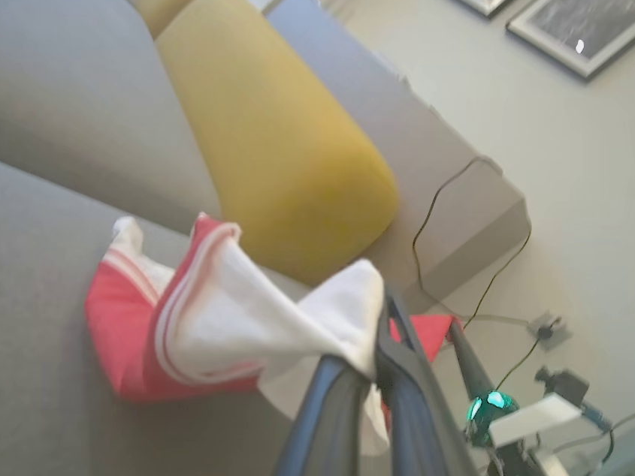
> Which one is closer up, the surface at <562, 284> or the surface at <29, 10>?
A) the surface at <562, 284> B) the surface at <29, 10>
B
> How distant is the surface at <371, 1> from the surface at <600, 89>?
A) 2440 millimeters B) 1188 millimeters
B
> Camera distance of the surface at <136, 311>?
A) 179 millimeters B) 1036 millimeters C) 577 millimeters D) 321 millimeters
D
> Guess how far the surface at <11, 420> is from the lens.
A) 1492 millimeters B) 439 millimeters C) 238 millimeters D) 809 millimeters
C
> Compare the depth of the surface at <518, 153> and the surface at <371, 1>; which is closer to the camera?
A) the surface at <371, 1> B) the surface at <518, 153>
B
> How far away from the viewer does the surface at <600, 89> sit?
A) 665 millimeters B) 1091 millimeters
B
